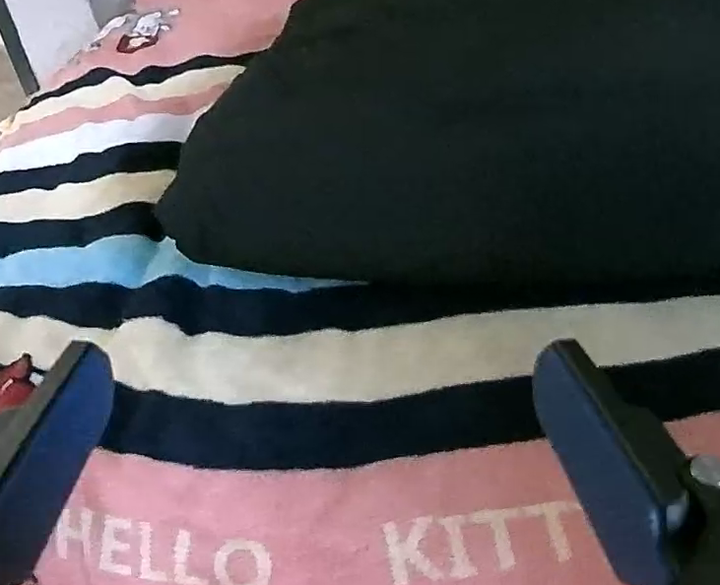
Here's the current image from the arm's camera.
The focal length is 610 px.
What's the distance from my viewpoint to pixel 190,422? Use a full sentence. Pixel 190,422 sits 287 mm from the camera.
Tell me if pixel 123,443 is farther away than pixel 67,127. no
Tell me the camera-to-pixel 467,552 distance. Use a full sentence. Pixel 467,552 lies at roughly 223 mm from the camera.
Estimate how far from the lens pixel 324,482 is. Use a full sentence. Pixel 324,482 appears at a camera distance of 257 mm.
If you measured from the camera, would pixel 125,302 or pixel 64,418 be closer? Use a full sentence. Of pixel 64,418 and pixel 125,302, the one nearer the lens is pixel 64,418.
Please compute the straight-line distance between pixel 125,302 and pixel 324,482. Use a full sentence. Taking depth into account, pixel 125,302 and pixel 324,482 are 181 mm apart.
